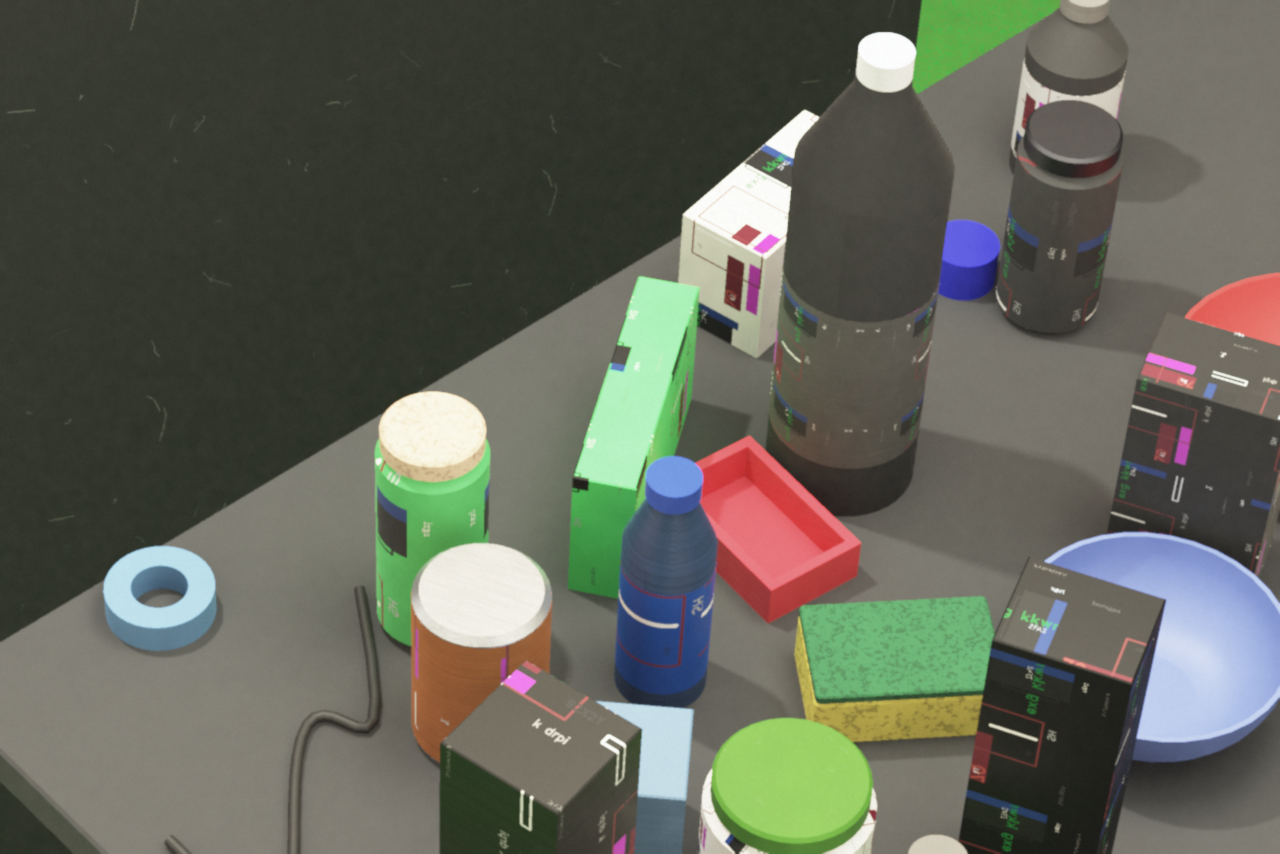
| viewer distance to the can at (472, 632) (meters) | 1.89 |
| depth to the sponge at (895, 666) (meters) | 1.98 |
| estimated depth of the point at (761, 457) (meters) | 2.11 |
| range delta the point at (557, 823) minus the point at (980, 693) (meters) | -0.27 |
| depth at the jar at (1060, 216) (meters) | 2.16 |
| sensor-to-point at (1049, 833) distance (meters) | 1.84 |
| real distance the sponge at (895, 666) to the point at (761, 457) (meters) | 0.18 |
